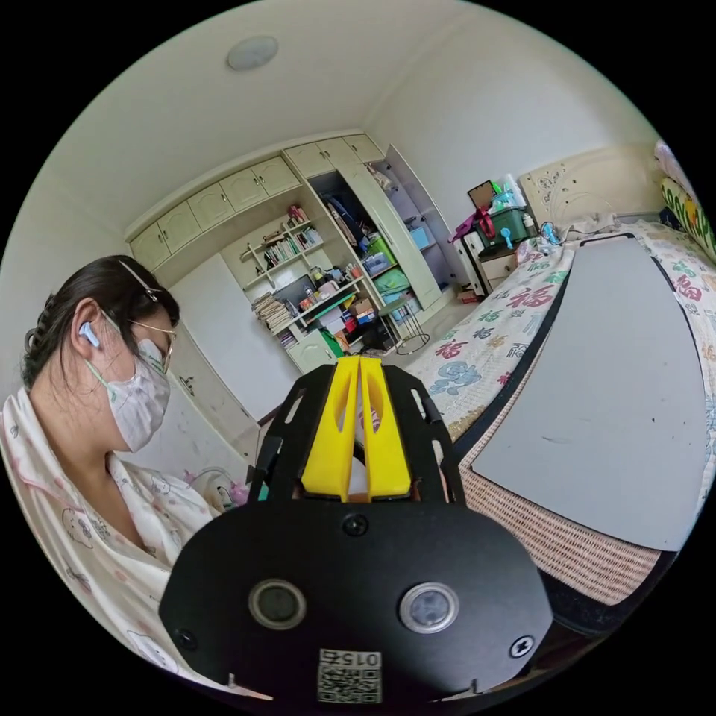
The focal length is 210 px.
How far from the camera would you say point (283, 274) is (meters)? 3.34 m
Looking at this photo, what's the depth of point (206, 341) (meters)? 3.10 m
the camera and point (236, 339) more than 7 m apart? no
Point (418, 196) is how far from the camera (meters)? 2.90 m
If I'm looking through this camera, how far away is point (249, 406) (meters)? 3.51 m
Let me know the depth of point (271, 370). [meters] 3.55 m
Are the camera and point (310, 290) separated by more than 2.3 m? yes
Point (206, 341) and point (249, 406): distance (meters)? 1.40 m
